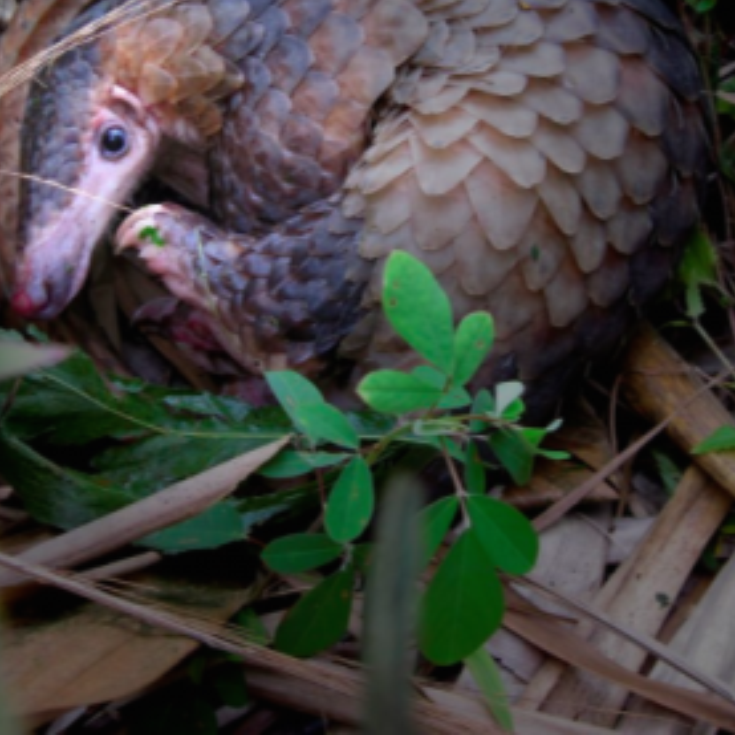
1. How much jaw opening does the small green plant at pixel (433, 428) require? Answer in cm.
11.4 cm
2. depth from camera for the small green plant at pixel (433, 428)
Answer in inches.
29.0 in
